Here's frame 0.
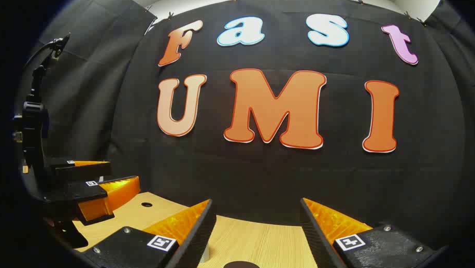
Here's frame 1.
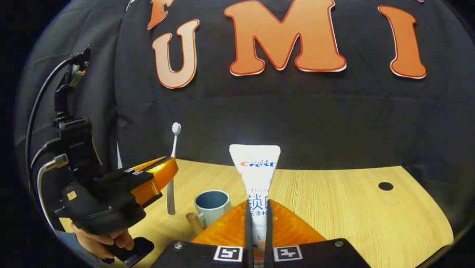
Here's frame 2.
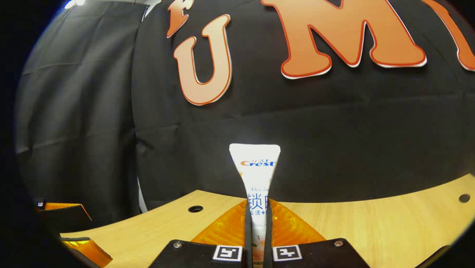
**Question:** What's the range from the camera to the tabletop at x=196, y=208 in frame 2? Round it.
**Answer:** around 20 in

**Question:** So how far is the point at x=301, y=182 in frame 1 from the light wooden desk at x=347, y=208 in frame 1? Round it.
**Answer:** around 8 in

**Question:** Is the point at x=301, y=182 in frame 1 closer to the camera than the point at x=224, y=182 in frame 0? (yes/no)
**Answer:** yes

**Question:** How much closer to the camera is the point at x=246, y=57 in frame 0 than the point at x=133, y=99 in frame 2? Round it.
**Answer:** 4 in

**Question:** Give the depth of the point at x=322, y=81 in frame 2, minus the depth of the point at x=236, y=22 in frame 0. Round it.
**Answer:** -13 in

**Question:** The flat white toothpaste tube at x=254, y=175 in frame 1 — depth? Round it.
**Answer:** around 6 in

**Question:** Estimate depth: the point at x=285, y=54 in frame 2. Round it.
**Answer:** around 13 in

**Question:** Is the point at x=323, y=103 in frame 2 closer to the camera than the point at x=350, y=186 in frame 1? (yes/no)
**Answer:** yes

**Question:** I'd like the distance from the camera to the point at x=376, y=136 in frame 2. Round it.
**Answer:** around 10 in

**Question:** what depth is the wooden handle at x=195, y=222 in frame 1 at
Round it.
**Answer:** around 11 in

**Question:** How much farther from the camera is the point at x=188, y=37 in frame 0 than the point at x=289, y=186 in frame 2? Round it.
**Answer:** 12 in

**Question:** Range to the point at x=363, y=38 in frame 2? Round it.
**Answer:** around 8 in

